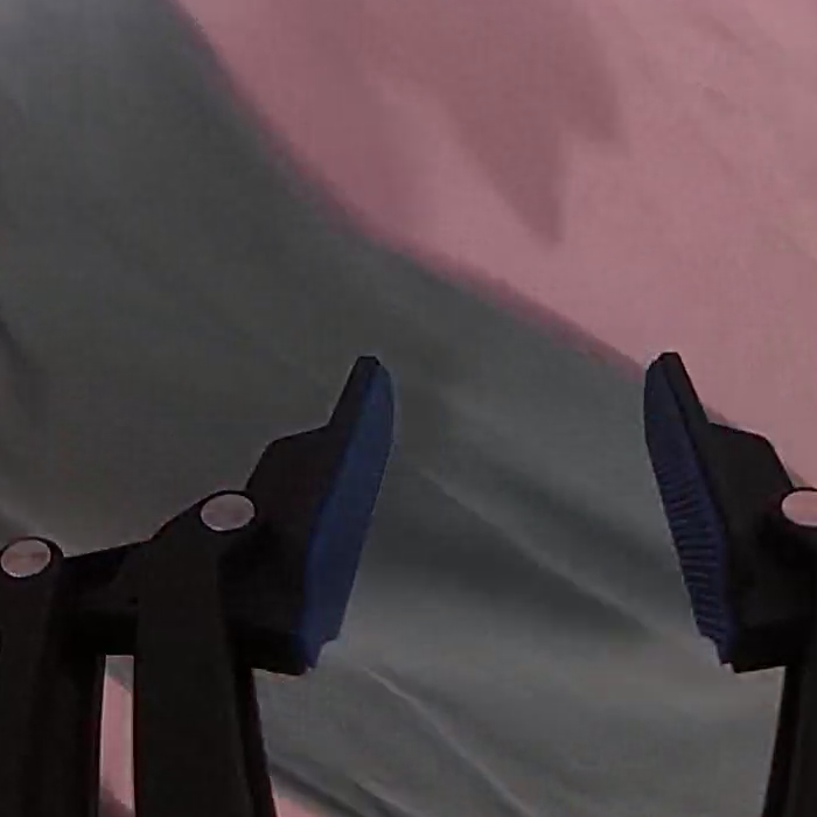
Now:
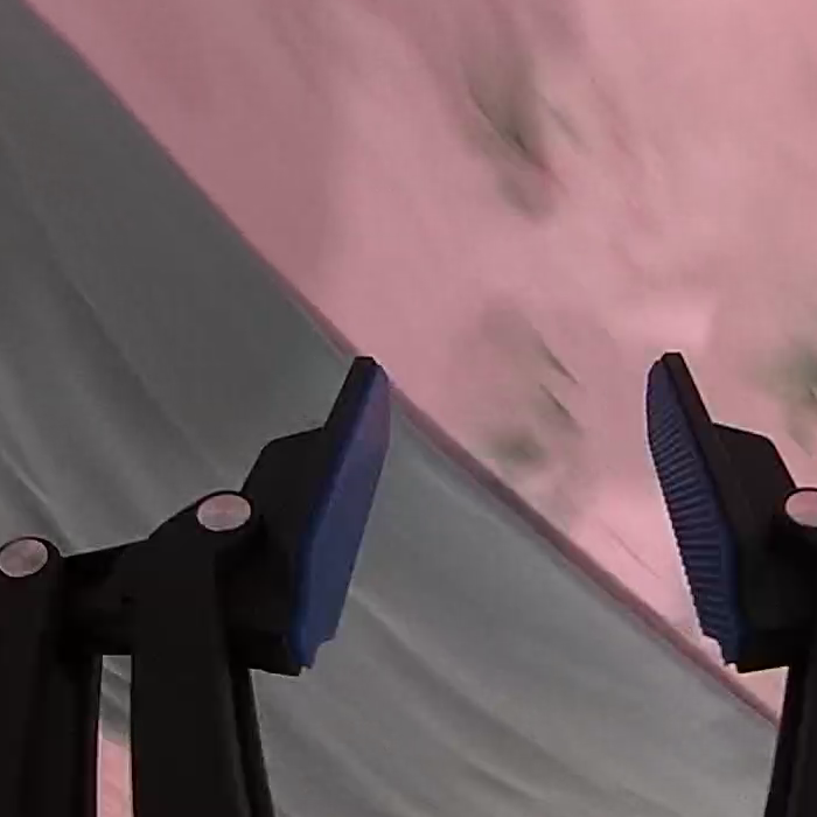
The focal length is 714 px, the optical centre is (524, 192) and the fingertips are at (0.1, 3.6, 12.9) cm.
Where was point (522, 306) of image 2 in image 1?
out of view
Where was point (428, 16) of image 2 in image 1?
[788, 59]
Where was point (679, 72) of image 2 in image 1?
out of view
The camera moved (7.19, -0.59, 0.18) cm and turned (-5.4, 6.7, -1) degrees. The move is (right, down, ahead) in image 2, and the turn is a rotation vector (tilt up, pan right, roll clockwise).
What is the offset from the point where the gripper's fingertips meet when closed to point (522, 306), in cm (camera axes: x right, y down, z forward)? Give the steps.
In image 1: out of view, so can't triangulate
Depth ≈ 16.3 cm
Right of the camera = (x - centre x) · depth / focal length = (522 - 524) · 16.3 / 714 = 0.0 cm
Down from the camera = (y - centre y) · depth / focal length = (306 - 192) · 16.3 / 714 = 2.6 cm
From the fingertips = (right, down, depth) - fingertips = (0.0, 2.6, 16.3) - (0.1, 3.6, 12.9) = (-0.1, -1.0, 3.4) cm
Between the fingers? no
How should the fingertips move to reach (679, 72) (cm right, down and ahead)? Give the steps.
In image 1: out of view, so can't triangulate
Depth ≈ 17.1 cm
Right of the camera = (x - centre x) · depth / focal length = (679 - 524) · 17.1 / 714 = 3.7 cm
Down from the camera = (y - centre y) · depth / focal length = (72 - 192) · 17.1 / 714 = -2.9 cm
From the fingertips = (right, down, depth) - fingertips = (3.7, -2.9, 17.1) - (0.1, 3.6, 12.9) = (3.6, -6.5, 4.2) cm
Between the fingers? no
